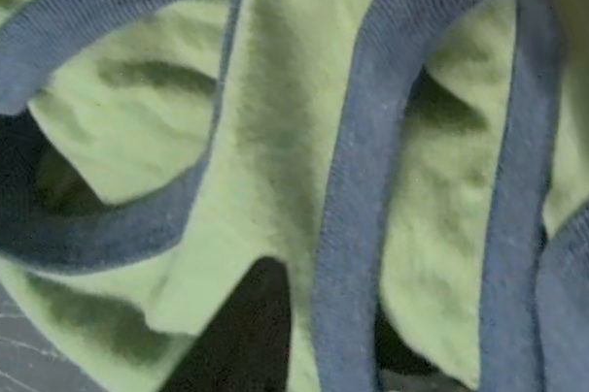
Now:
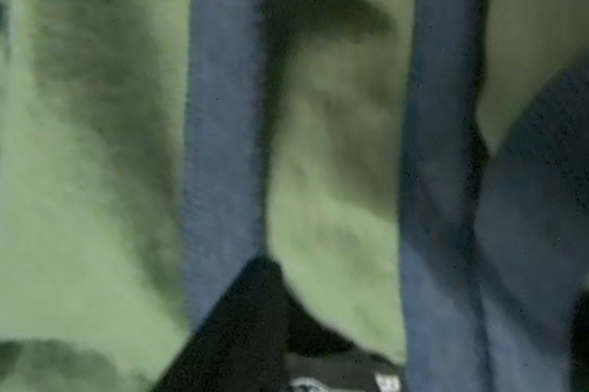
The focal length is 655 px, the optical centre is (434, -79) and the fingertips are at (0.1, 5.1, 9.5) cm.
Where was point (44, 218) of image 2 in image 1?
[224, 243]
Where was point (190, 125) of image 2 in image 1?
[333, 183]
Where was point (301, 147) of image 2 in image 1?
[414, 210]
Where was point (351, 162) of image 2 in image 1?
[450, 227]
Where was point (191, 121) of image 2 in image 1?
[334, 181]
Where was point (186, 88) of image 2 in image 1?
[332, 155]
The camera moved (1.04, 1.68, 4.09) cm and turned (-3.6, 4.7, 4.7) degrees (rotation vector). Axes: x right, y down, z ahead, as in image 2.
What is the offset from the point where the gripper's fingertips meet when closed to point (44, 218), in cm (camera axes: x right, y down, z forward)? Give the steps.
In image 1: (224, 243)
Lens distortion: small
With the camera's turn undone = (224, 243) rotated by (3.6, -4.7, -4.7) degrees = (196, 220)
Shift in x = 196 - 44 = 152 px
Pixels from centre = 196 - 434 = -238 px
Depth = (focal length * move right - pixels from centre * move ahead) / shift = (655 * 1.04 - (-238) * 4.09) / 152 = (681.2 - (-973.42)) / 152 = 1654.62 / 152 = 10.9 cm
Right of the camera ≈ -6.6 cm
Down from the camera ≈ 4.6 cm
Offset = (right, down, depth) - fingertips = (-6.6, 4.6, 10.9) - (0.1, 5.1, 9.5) = (-6.7, -0.5, 1.4) cm
Would the fingertips close on that exact spot? no
